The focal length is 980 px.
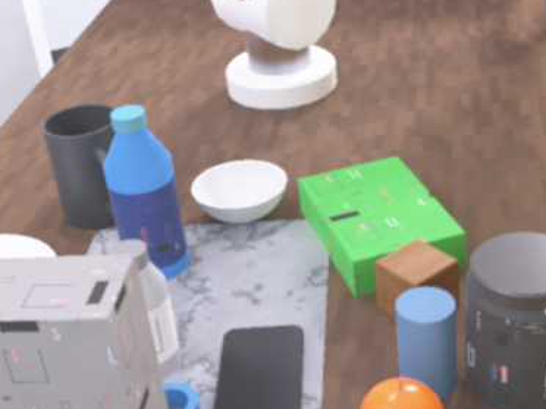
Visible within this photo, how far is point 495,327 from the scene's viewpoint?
692 millimetres

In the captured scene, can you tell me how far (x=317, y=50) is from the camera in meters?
1.302

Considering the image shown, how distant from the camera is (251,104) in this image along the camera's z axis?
48.93 inches

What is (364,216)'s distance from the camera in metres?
0.923

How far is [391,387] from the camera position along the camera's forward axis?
69.3cm

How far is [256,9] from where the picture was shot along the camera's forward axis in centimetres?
117.5

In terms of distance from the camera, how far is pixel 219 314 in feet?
2.885

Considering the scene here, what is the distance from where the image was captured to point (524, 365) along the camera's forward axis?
69.8 cm

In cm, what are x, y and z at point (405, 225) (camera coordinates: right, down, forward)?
(12.3, 1.9, 90.3)

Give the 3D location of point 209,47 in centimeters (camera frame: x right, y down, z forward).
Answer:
(-9.4, -23.1, 144.7)

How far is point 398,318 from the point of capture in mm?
735
